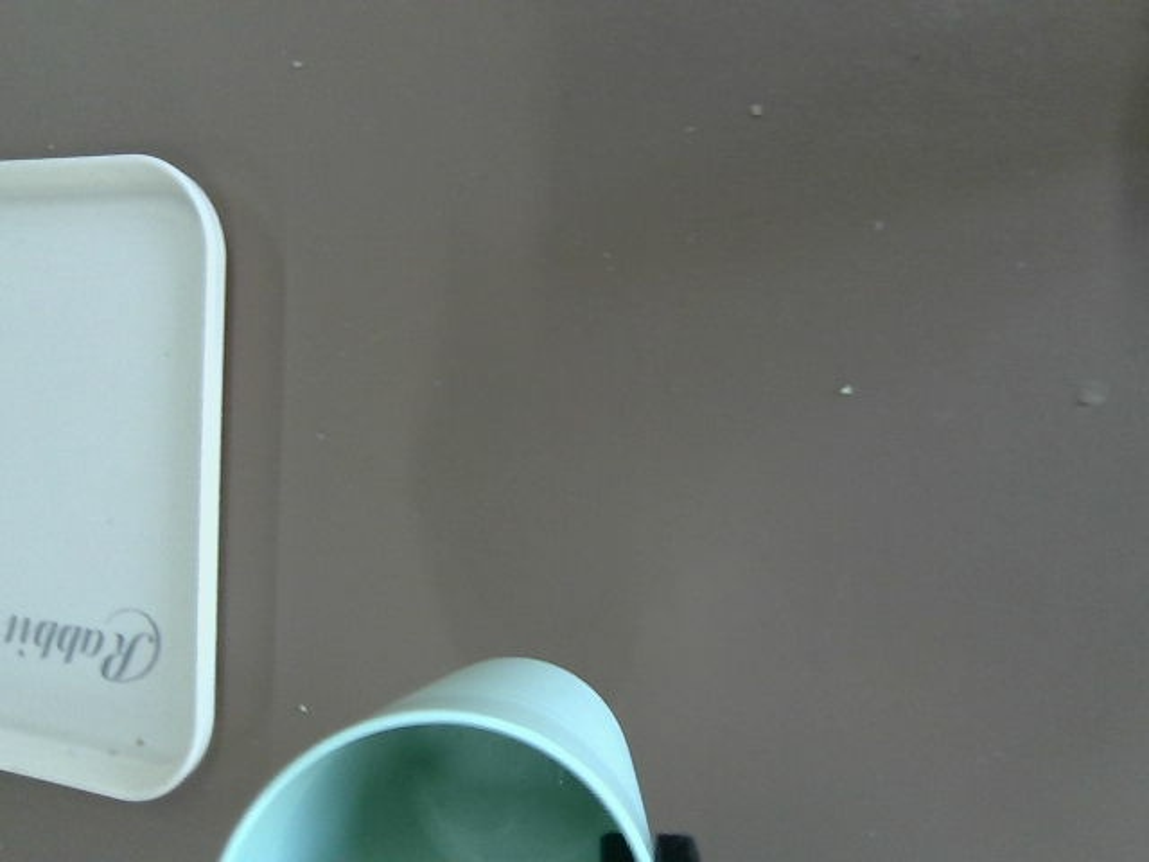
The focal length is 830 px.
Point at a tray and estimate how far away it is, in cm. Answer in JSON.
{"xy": [110, 237], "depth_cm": 29.5}
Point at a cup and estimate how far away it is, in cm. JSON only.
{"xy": [528, 726], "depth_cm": 18.6}
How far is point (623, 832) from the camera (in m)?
0.166
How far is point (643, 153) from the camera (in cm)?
24.1
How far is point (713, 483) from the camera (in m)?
0.237
